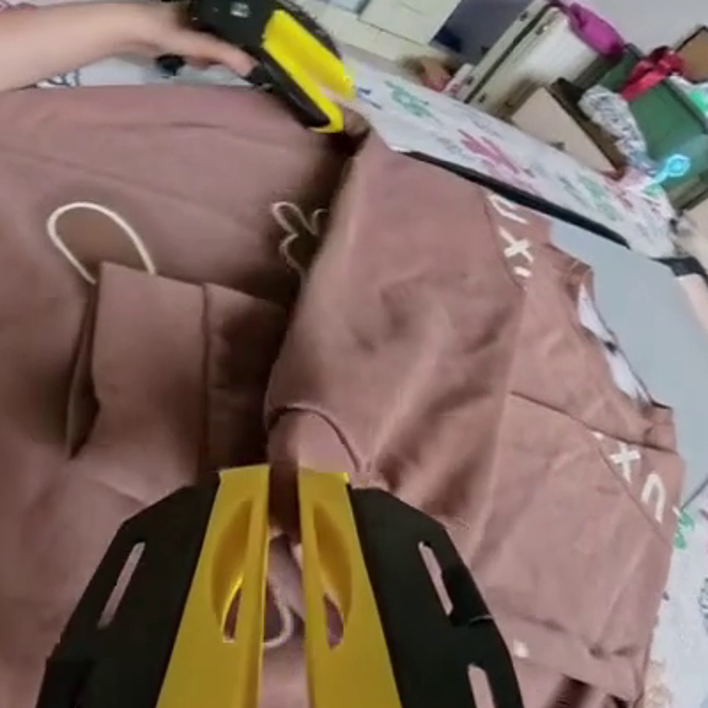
> the point at 105,223 further than 20 cm from cam
Write 1 for yes and 0 for no.
1
> Which sits in front relative to the camera, the point at 369,46 or the point at 287,204?
point at 287,204
> Determine whether the point at 501,184 is positioned farther from the camera than the point at 685,607. Write 1 for yes and 0 for no.
1
> Find the depth of the point at 238,206. Use cm. Leave out the unit.
61.3
